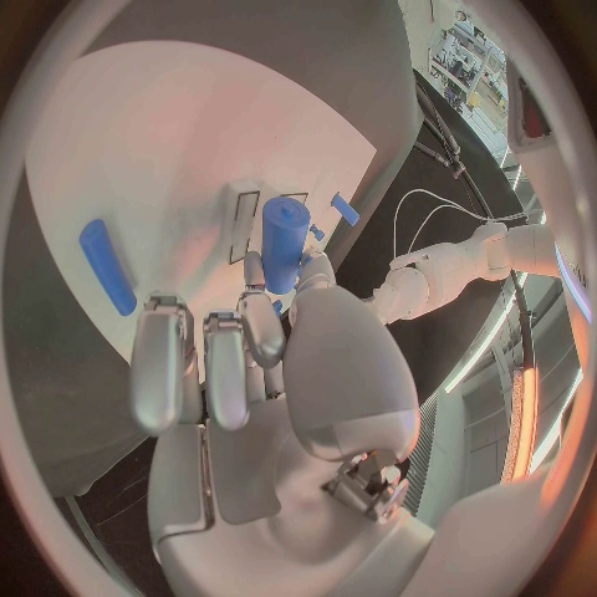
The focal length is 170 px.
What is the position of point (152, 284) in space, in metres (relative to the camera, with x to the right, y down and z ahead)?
(-0.098, -0.008, 0.093)

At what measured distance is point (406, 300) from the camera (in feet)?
0.913

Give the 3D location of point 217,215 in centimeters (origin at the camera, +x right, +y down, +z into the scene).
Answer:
(-5.3, -4.6, 10.6)

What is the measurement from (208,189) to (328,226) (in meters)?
0.243

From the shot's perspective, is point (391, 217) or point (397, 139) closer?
point (397, 139)

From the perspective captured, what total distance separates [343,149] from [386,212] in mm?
529

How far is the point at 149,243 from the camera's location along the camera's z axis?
0.077m

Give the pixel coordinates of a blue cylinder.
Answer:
(285,240)

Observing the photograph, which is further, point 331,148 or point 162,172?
point 331,148

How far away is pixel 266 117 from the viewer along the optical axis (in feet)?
0.270

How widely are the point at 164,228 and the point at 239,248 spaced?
6.2 cm

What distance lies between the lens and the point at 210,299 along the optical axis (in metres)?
0.162

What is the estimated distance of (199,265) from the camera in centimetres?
12.3

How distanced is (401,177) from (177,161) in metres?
0.724

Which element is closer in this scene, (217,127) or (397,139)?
(217,127)

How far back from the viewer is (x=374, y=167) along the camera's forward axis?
0.286 metres

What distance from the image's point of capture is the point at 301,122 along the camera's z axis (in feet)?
0.336

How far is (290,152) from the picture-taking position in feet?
0.382
